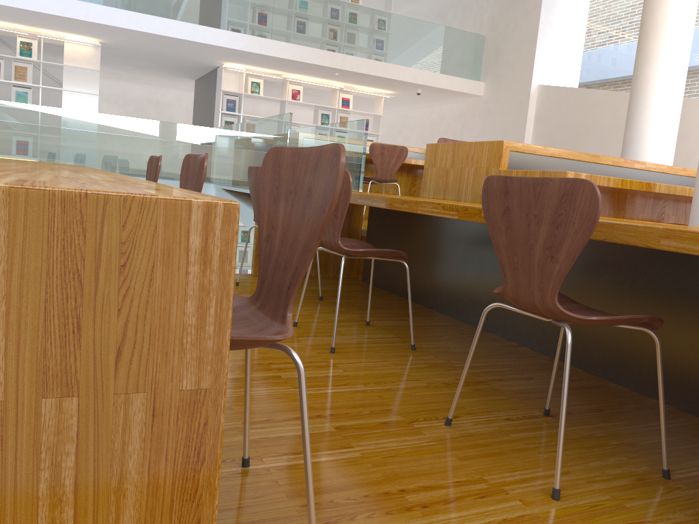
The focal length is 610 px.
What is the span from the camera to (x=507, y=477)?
1.39 m

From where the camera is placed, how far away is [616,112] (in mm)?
7749

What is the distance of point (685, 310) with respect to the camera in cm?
201

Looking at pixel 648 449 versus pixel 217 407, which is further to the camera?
pixel 648 449

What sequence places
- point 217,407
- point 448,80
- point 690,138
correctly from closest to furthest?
point 217,407 < point 690,138 < point 448,80

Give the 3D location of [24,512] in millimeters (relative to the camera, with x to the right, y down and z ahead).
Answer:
(-239, 184, 444)

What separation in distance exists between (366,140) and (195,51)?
5359mm

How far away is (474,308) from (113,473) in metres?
2.67

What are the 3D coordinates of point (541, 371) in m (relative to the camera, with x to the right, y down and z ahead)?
(0.74, 0.42, 2.32)

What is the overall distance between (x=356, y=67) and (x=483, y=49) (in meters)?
2.43

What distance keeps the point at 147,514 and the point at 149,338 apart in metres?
0.15

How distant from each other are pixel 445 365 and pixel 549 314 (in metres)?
0.89

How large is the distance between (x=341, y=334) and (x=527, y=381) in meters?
0.80

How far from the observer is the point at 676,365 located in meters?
2.03

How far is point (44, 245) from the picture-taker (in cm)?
42

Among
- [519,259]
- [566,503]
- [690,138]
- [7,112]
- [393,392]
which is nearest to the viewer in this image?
[566,503]

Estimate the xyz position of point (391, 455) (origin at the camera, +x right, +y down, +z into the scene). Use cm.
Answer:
(10, 46, 145)

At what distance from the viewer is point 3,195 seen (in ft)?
1.34

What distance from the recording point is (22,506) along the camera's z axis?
0.44m

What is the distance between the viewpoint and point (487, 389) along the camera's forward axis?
203 cm

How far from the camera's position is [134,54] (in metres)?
9.33

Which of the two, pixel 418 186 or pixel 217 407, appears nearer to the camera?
pixel 217 407

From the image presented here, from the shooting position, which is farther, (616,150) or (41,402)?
(616,150)
